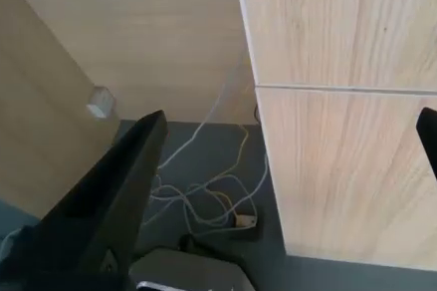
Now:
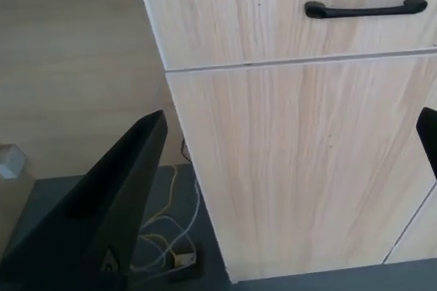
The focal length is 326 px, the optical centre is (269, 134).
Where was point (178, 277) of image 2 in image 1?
[238, 236]
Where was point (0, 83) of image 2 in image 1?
[95, 32]
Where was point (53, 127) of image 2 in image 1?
[139, 76]
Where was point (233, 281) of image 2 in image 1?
[288, 253]
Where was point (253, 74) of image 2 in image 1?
[356, 98]
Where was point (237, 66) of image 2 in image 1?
[339, 88]
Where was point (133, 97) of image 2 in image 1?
[215, 58]
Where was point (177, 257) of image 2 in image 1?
[239, 217]
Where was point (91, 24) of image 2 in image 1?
out of view
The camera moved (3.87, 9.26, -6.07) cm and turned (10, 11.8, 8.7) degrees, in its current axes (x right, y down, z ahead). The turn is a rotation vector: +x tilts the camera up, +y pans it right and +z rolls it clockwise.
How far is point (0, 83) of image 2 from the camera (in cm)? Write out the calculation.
Match in image 1: (95, 32)
Lens distortion: small
Without the rotation = (95, 32) rotated by (-10, -11.8, -8.7) degrees = (-6, 117)
Disparity in y = 117 - 83 = 34 px
Pixels from centre = 117 - 134 = -17 px
Depth = (focal length * move down - pixels from centre * move ahead) / disparity = (326 * 9.26 - (-17) * (-6.07)) / 34 = (3018.76 - 103.19) / 34 = 2915.57 / 34 = 85.8 cm
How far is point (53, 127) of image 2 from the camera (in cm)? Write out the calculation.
Match in image 1: (139, 76)
Lens distortion: small
Without the rotation = (139, 76) rotated by (-10, -11.8, -8.7) degrees = (51, 158)
Disparity in y = 158 - 127 = 31 px
Pixels from centre = 158 - 134 = 24 px
Depth = (focal length * move down - pixels from centre * move ahead) / disparity = (326 * 9.26 - 24 * (-6.07)) / 31 = (3018.76 - (-145.68)) / 31 = 3164.44 / 31 = 102.1 cm
